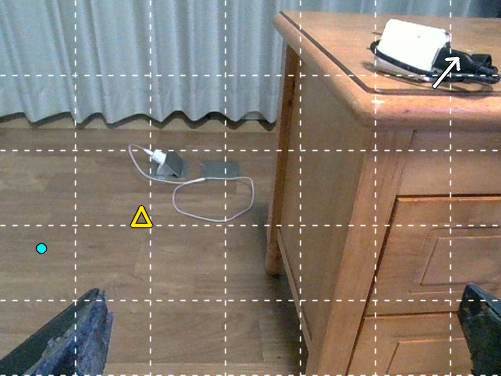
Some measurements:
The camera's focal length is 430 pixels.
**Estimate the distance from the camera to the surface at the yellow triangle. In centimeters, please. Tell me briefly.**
Around 113.0 cm.

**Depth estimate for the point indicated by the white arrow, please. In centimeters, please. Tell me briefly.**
About 31.6 cm.

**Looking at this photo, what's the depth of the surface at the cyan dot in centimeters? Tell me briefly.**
Depth: 98.5 cm.

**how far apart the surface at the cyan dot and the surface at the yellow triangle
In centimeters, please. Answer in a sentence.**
The distance is about 26.0 cm.

